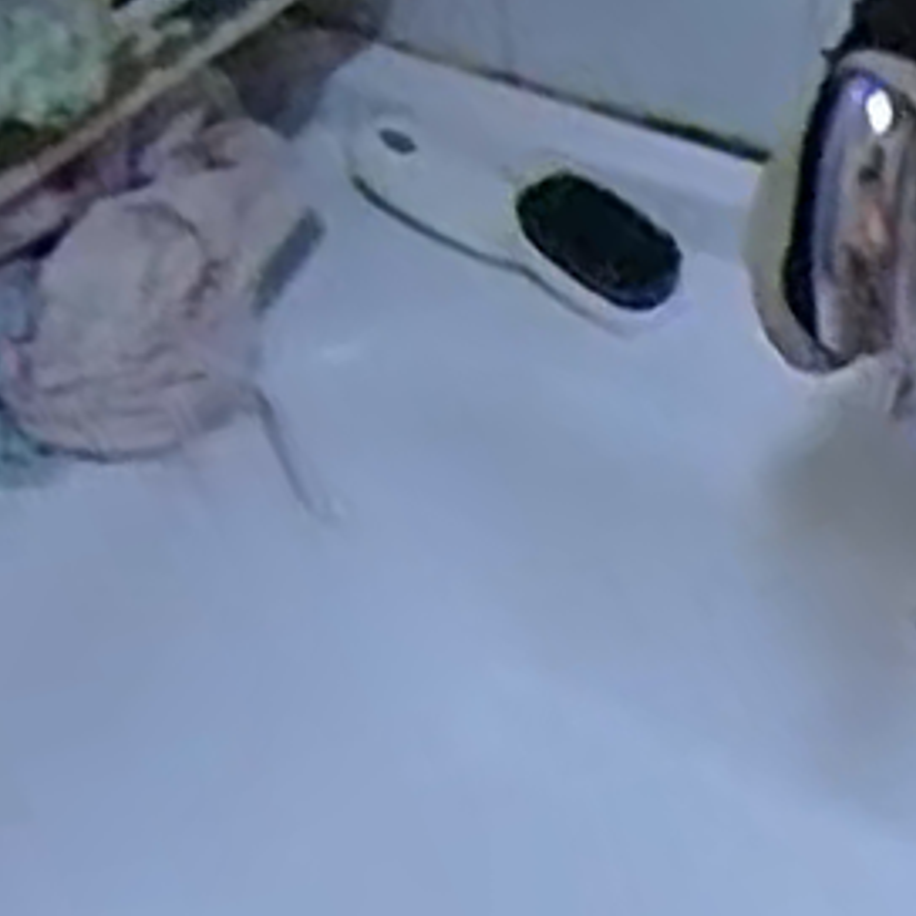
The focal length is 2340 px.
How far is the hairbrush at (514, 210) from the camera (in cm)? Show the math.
Edge pixels: (355, 126), (677, 292)
Physical size parallel to the image plane ~ 14.1 cm
Size in pixels = sqrt((677 - 355)**2 + (292 - 126)**2) = 362 px
Distance from the camera = focal length * physical size / size in pixels = 2340 * 14.1 / 362 = 91.1 cm
